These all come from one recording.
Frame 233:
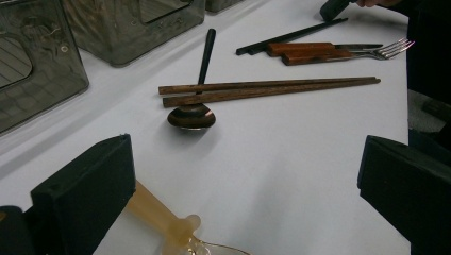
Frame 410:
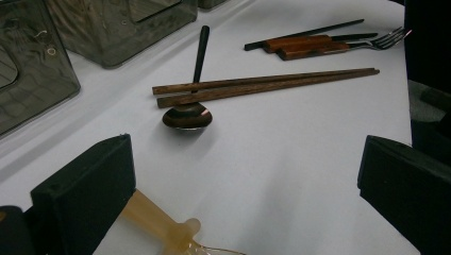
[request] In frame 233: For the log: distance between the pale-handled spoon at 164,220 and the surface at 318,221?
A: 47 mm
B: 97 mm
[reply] B
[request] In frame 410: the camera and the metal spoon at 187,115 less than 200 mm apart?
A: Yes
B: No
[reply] A
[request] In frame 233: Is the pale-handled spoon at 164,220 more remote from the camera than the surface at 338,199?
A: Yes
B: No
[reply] B
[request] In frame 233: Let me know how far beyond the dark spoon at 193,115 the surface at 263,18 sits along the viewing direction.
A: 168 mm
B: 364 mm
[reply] A
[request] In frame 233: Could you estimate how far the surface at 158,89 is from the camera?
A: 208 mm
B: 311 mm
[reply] A
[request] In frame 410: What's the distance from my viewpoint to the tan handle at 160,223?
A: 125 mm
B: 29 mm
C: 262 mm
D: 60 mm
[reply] A
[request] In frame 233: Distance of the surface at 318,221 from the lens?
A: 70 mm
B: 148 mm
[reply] B
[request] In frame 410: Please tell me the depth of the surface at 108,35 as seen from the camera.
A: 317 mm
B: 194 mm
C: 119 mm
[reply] B
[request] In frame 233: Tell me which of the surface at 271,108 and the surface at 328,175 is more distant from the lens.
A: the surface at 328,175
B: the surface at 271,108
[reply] B
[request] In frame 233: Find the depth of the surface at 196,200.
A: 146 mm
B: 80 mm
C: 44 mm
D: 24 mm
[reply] A
